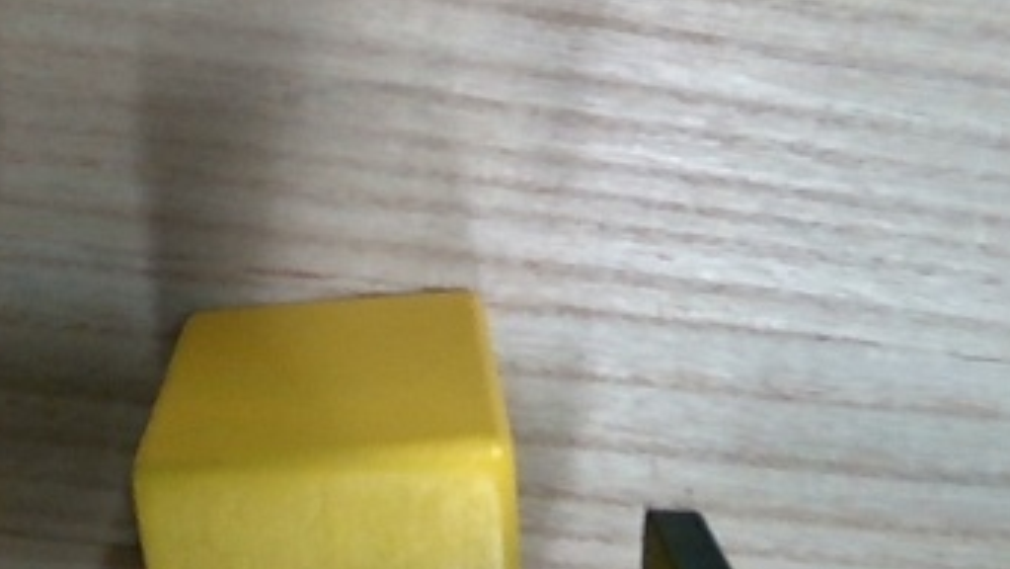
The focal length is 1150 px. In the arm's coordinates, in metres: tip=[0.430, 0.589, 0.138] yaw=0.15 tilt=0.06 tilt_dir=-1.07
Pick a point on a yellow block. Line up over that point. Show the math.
Yellow block: pixel (330, 457)
Spot straight below the gripper: (317, 537)
Error right in the picture: about 0.003 m
Error up in the picture: about 0.019 m
Picture right, in the arm's axes = (cos(yaw), sin(yaw)) = (cos(0.15), sin(0.15)) = (0.989, 0.149)
Picture up, in the arm's axes = (-sin(yaw), cos(yaw)) = (-0.149, 0.989)
Move = error right * picture right + error up * picture up = 0.003 * (0.989, 0.149) + 0.019 * (-0.149, 0.989) = (0.000, 0.019) m
Goal = tip + move = (0.430, 0.589) + (0.000, 0.019) = (0.430, 0.608) m
Distance to move = sqrt(0.000^2 + 0.019^2) = 0.019 m
Lined up before the move (within 0.02 m)? 0.019 < 0.02, so yes
